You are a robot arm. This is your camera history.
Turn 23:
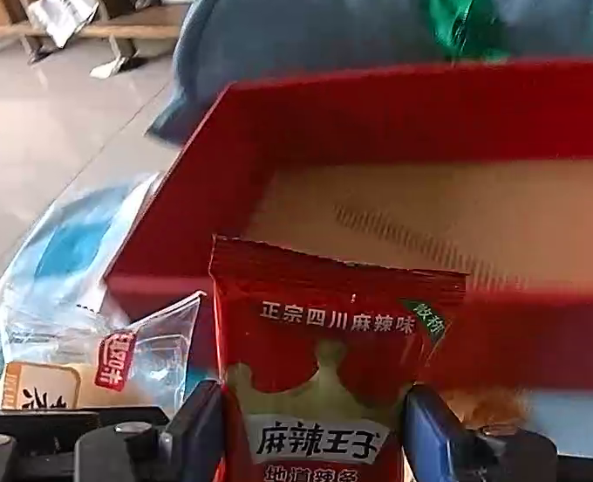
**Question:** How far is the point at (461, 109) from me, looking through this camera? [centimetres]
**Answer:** The camera sees the point at (461, 109) at a depth of 39.3 cm.

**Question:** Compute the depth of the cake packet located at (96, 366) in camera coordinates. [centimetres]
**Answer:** The scene depth at the cake packet located at (96, 366) is 19.2 cm.

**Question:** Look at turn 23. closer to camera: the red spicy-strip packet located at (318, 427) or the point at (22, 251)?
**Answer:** Of the red spicy-strip packet located at (318, 427) and the point at (22, 251), the camera is closer to the red spicy-strip packet located at (318, 427).

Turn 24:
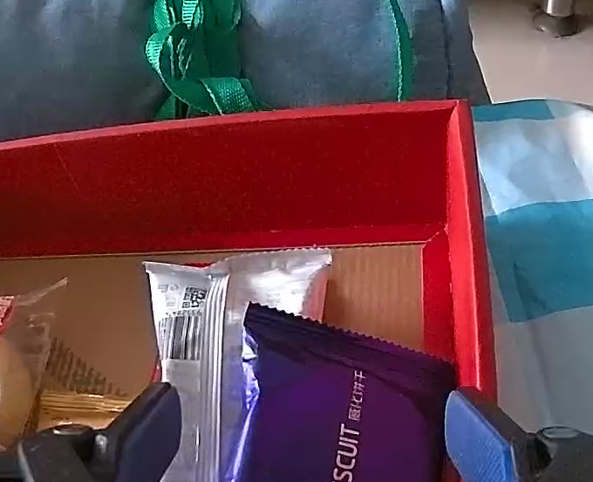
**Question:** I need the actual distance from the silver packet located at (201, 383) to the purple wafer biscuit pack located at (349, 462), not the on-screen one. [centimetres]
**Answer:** From the silver packet located at (201, 383) to the purple wafer biscuit pack located at (349, 462) it is 5.5 cm.

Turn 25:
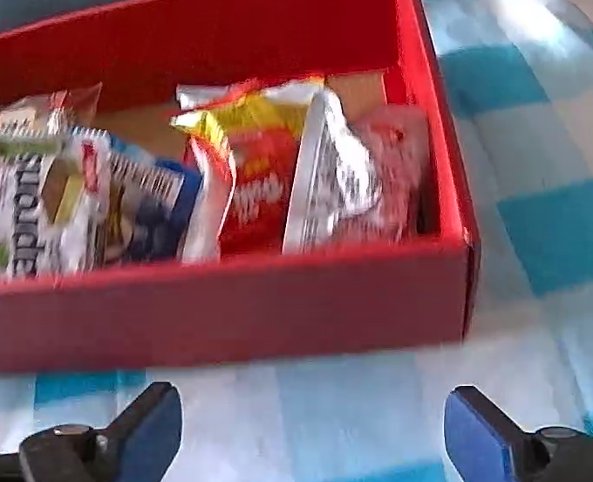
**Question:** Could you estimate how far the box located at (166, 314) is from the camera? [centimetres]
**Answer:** The range from the camera to the box located at (166, 314) is 23.1 cm.

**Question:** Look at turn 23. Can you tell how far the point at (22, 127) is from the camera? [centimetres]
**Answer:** The range from the camera to the point at (22, 127) is 134.6 cm.

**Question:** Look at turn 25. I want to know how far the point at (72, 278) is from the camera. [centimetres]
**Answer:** The estimated depth of the point at (72, 278) from the camera is 21.9 cm.

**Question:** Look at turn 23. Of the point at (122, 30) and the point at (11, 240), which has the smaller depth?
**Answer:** Between the point at (122, 30) and the point at (11, 240), the lens is nearest to the point at (11, 240).

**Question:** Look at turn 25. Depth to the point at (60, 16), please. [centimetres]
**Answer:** The camera is separated from the point at (60, 16) by 36.6 cm.

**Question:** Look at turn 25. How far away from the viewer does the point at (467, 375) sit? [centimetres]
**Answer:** Seen from the camera, the point at (467, 375) lies at a depth of 24.7 cm.

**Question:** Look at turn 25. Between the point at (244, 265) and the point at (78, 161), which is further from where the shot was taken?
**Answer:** From the camera's viewpoint, the farther of the point at (78, 161) and the point at (244, 265) is the point at (78, 161).

